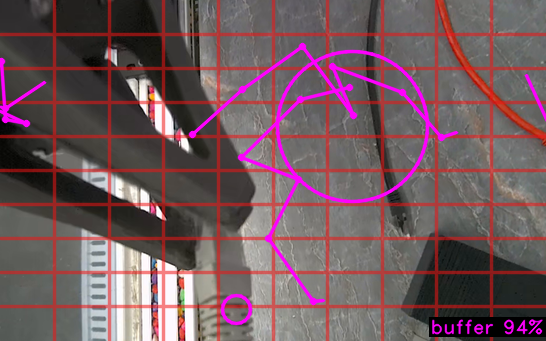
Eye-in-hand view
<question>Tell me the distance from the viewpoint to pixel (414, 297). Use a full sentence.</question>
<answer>From the viewpoint of this photo, pixel (414, 297) is 11.8 in away.</answer>
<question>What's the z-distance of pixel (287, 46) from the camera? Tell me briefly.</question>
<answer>From the lens, pixel (287, 46) is about 14.4 in away.</answer>
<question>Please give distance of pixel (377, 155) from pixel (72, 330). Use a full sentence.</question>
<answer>The direct distance between pixel (377, 155) and pixel (72, 330) works out to 14.1 in.</answer>
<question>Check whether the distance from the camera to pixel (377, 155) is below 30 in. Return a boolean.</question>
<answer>true</answer>
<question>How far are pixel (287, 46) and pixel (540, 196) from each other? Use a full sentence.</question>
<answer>Pixel (540, 196) lies at a distance from pixel (287, 46) of about 9.6 in.</answer>
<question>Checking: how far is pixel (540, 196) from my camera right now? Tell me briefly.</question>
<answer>The camera's distance to pixel (540, 196) comes out to 12.5 in.</answer>
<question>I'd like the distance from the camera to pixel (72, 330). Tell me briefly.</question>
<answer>Pixel (72, 330) is at a depth of 14.1 in.</answer>
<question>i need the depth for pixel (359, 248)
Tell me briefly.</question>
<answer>The image puts pixel (359, 248) at a depth of 13.0 in.</answer>
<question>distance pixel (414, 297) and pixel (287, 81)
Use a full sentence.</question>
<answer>The real-world distance between pixel (414, 297) and pixel (287, 81) is approximately 8.3 in.</answer>
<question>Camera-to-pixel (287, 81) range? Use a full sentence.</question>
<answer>The estimated depth of pixel (287, 81) from the camera is 14.2 in.</answer>
